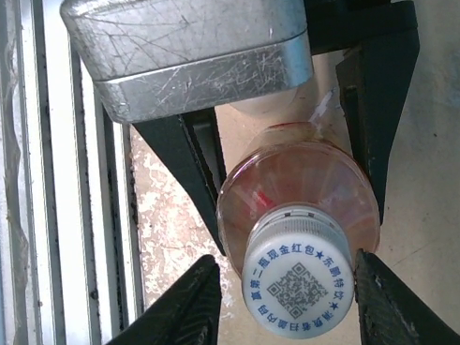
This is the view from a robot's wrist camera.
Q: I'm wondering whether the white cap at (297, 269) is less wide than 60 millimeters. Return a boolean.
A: true
